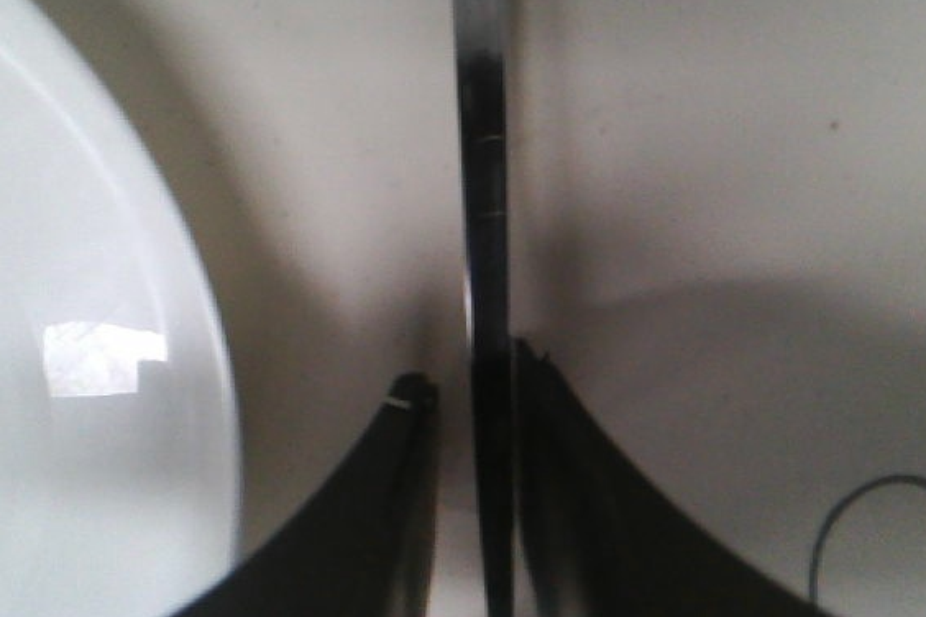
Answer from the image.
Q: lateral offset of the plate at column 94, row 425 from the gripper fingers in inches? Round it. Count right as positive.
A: -2
